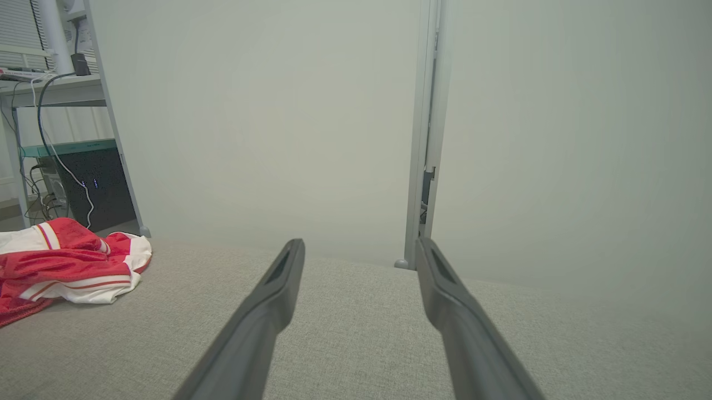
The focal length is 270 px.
Query: Seen from the camera, which is farther off, the surface at <88, 240> or the garment near <60, 266>? Use a full sentence.
Result: Out of the surface at <88, 240> and the garment near <60, 266>, the one further from the camera is the surface at <88, 240>.
Query: how far away is the dark box near <72, 166> from the camera in this shot
Roughly is fine. Use a full sentence.
Result: Seen from the camera, the dark box near <72, 166> lies at a depth of 1341 mm.
Query: Is it more than 120 mm from the camera to the surface at <357, 350>? (yes/no)
Result: yes
Query: For my depth test, please say which of the surface at <658, 131> and the surface at <127, 126> is the farther object. Use a full sentence.
Result: Comparing how far the surface at <658, 131> and the surface at <127, 126> are from the camera, the farther is the surface at <127, 126>.
Query: i need the depth for the surface at <444, 25>
Roughly is fine. Use a full sentence.
Result: The surface at <444, 25> sits 580 mm from the camera.
Query: If you measured from the camera, would the surface at <356, 273> or the surface at <102, 88> be closer? Use a full sentence.
Result: The nearer to the camera, of the surface at <356, 273> and the surface at <102, 88>, is the surface at <356, 273>.
